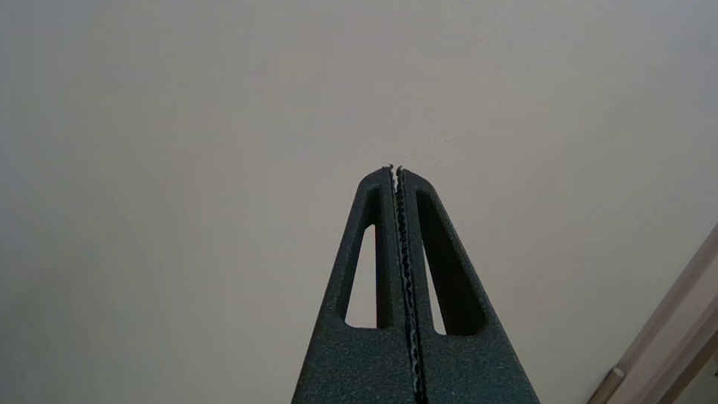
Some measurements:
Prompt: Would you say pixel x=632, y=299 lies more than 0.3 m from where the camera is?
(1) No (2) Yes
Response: 2

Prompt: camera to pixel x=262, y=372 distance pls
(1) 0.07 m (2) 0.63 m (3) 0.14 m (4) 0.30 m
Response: 2

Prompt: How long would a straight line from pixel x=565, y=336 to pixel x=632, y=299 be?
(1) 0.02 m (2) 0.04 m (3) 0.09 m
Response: 3

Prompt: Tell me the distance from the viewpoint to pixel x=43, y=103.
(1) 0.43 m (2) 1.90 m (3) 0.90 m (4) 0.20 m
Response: 1

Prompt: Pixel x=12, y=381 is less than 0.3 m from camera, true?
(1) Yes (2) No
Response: 2

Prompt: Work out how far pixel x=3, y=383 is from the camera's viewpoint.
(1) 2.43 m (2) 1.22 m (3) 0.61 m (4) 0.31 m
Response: 3

